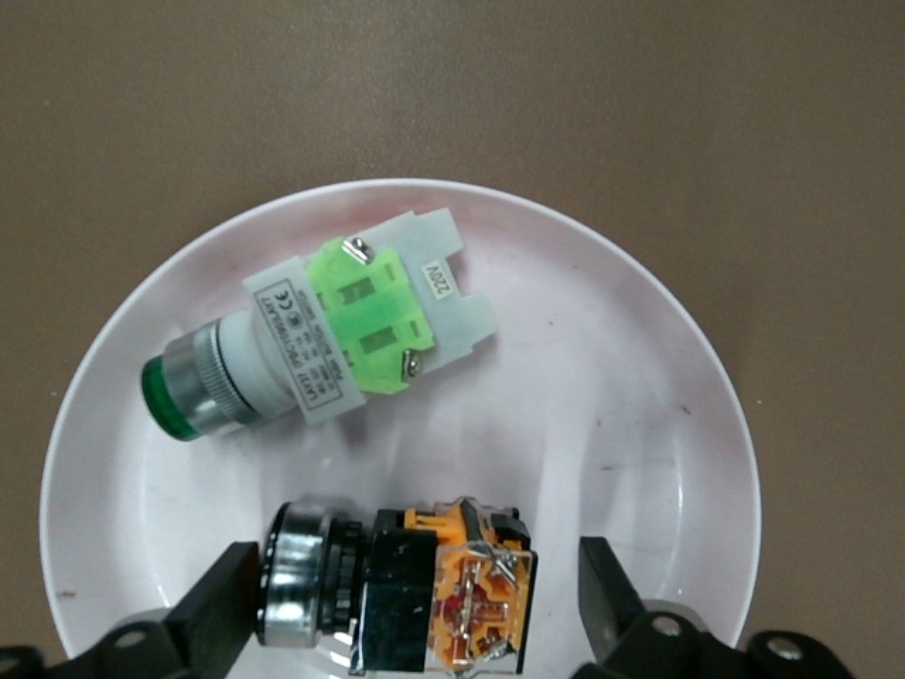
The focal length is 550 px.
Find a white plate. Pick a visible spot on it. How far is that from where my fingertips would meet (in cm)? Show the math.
Where the fingertips would meet: at (422, 552), depth ≈ 16.4 cm
White plate: at (596, 418), depth ≈ 15.5 cm
Forward = object depth - fingertip depth = 15.5 - 16.4 = -0.9 cm
Right of the fingertips ≈ 5.0 cm
Down from the fingertips ≈ -4.2 cm
Total distance = sqrt(forward^2 + right^2 + down^2) = sqrt((-0.9)^2 + 5.0^2 + (-4.2)^2) = 6.6 cm
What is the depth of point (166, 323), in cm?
13.9
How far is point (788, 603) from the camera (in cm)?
16.4
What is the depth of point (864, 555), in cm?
16.3
